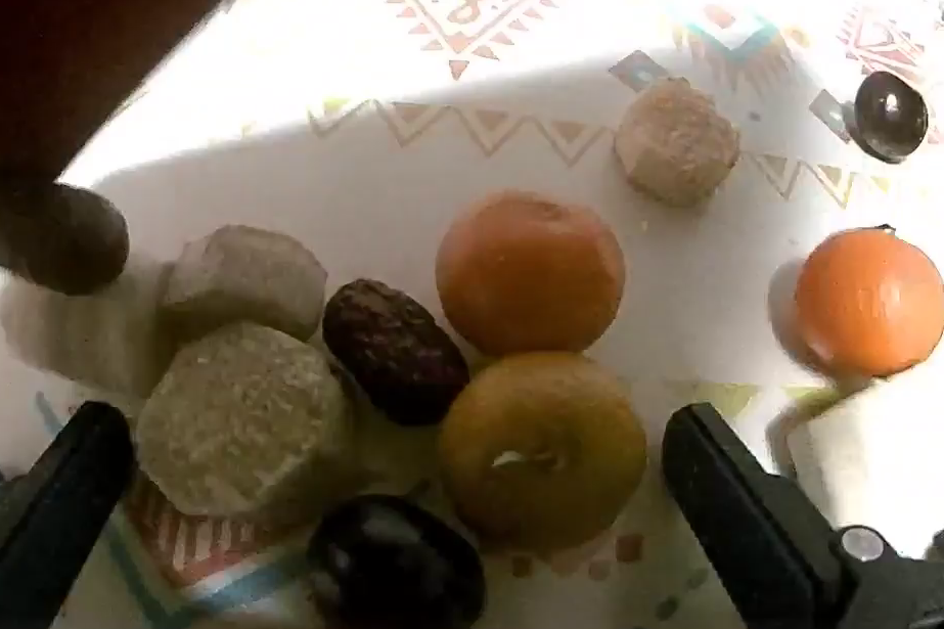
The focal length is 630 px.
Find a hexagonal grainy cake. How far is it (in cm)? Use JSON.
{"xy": [246, 428], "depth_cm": 9.0}
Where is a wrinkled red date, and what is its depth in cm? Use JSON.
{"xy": [395, 366], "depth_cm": 10.7}
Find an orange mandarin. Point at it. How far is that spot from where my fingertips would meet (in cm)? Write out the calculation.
Where the fingertips would meet: at (398, 388), depth ≈ 13.1 cm
Orange mandarin: at (528, 271), depth ≈ 10.2 cm
Forward = object depth − fingertip depth = 10.2 − 13.1 = -2.9 cm
Right of the fingertips ≈ 2.1 cm
Down from the fingertips ≈ -2.7 cm
Total distance = √(forward² + right² + down²) = √((-2.9)² + 2.1² + (-2.7)²) = 4.5 cm
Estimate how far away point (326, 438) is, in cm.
9.2
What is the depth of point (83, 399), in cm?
11.7
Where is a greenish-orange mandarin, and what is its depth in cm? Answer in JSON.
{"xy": [543, 448], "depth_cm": 8.4}
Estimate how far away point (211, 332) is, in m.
0.102
